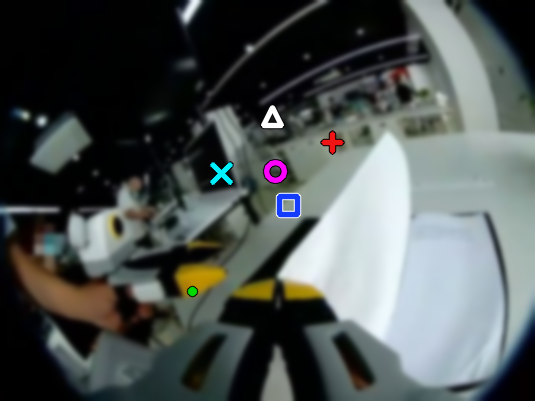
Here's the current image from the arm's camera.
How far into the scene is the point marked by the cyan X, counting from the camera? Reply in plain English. Around 54.9cm.
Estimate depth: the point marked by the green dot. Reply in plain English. 14.8cm, roughly.
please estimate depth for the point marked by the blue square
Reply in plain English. 65.2cm or so.
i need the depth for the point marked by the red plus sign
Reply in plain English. The camera is 273.0cm from the point marked by the red plus sign.
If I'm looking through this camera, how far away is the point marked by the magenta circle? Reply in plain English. Maybe 340.1cm.
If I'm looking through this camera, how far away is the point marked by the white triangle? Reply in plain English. 493.4cm.
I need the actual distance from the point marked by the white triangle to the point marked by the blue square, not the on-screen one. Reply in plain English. About 506.0cm apart.
